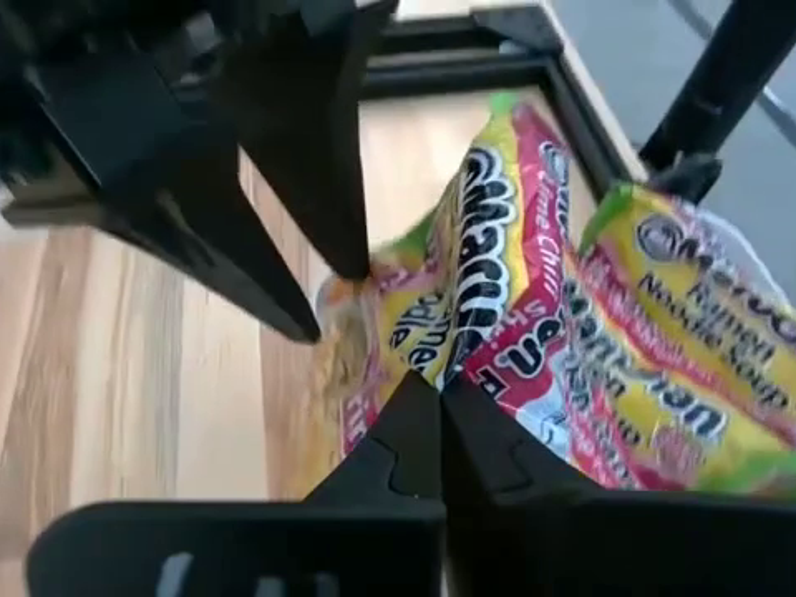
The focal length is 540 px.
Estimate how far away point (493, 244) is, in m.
0.120
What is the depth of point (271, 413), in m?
0.283
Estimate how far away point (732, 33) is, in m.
1.110
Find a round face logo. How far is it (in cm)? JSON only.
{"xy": [659, 232], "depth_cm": 22.4}
